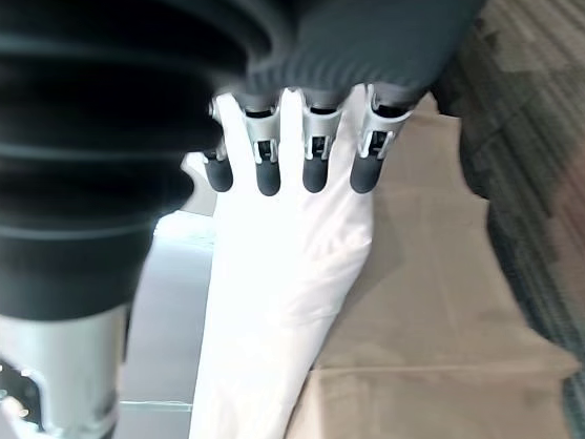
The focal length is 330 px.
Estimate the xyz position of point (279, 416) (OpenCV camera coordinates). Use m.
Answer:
(-0.013, 0.210, 0.339)

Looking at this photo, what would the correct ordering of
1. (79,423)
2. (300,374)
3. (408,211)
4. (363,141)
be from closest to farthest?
(79,423)
(363,141)
(300,374)
(408,211)

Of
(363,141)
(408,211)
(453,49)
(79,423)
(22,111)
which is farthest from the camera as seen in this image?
(408,211)

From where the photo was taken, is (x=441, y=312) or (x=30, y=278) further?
(x=441, y=312)

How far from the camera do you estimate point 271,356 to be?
0.35 m

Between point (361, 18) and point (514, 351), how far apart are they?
0.44 m

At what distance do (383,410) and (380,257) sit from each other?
0.17 m

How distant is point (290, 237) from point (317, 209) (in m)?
0.05

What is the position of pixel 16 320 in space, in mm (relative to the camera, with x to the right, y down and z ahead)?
(-55, 20, 60)

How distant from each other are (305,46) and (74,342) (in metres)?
0.09

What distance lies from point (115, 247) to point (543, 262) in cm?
74.0

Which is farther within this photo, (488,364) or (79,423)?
(488,364)

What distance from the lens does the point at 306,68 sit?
0.09 meters

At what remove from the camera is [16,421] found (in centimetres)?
6.7

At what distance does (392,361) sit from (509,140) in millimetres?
606

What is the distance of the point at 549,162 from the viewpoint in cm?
65.7

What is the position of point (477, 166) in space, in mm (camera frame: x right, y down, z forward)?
(418, -117, 804)

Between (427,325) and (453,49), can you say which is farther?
(427,325)

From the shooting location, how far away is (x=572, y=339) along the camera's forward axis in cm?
54.9

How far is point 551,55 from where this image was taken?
704 millimetres

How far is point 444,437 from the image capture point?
33.0 centimetres

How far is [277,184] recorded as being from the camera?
19.5 cm

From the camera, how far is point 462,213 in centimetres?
50.4
